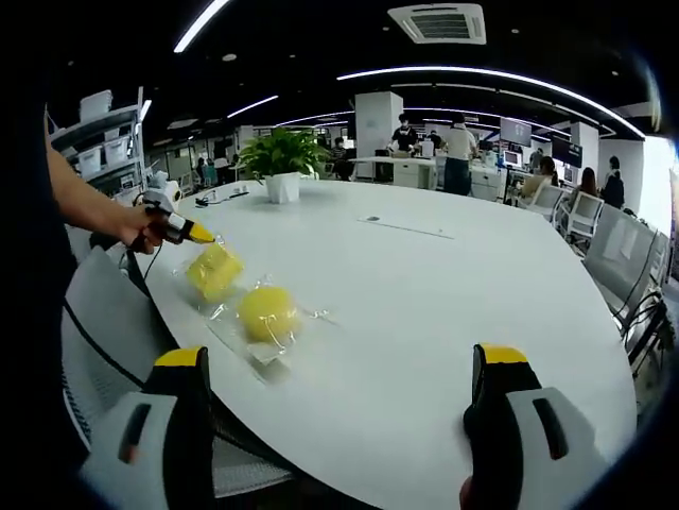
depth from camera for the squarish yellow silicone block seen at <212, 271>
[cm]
I'd say 35 centimetres.
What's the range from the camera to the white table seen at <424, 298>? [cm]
The camera is 34 centimetres from the white table seen at <424, 298>.
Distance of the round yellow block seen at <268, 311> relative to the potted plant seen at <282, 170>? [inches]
28 inches or so.
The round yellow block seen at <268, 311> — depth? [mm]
Looks like 264 millimetres.
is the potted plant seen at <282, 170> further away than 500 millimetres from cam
yes
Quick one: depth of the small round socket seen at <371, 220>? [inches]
Close to 26 inches.
